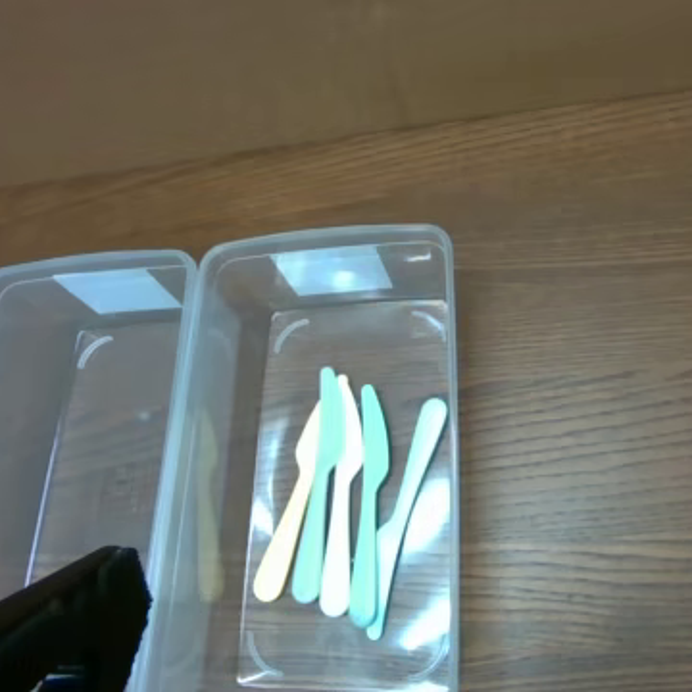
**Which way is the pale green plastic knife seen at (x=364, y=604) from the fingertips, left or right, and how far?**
1.9 inches left

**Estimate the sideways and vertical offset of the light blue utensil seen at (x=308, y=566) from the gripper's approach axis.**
3.6 inches left, 10.4 inches down

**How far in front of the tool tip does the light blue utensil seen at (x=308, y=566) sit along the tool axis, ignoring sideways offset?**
approx. 10.8 inches

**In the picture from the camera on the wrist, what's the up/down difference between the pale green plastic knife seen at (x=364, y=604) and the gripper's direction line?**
10.8 inches down

